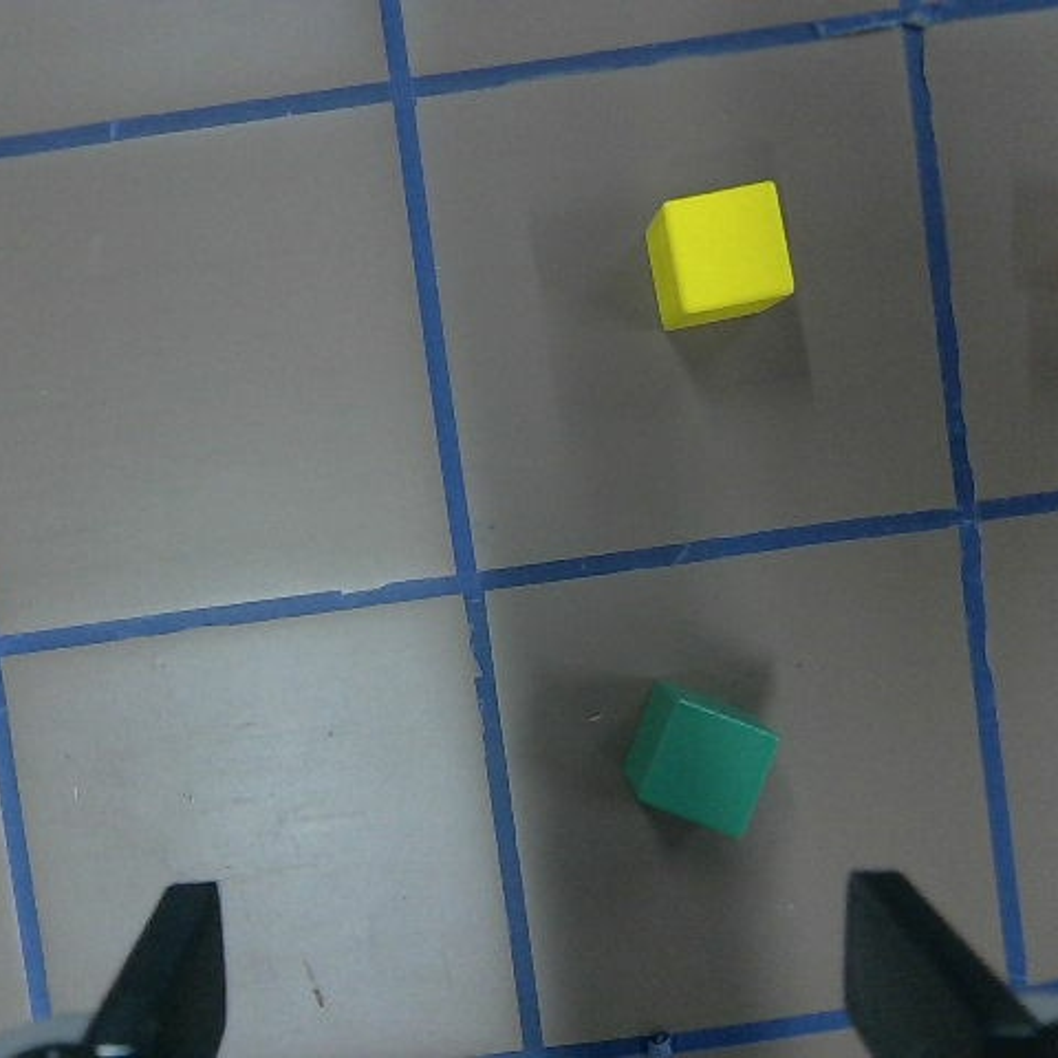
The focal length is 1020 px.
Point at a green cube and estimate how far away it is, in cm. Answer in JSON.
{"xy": [704, 757], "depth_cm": 44.5}
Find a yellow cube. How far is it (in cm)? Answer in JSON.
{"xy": [719, 252], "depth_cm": 43.8}
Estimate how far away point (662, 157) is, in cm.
48.6
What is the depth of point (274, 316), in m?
0.491
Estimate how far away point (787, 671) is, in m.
0.494
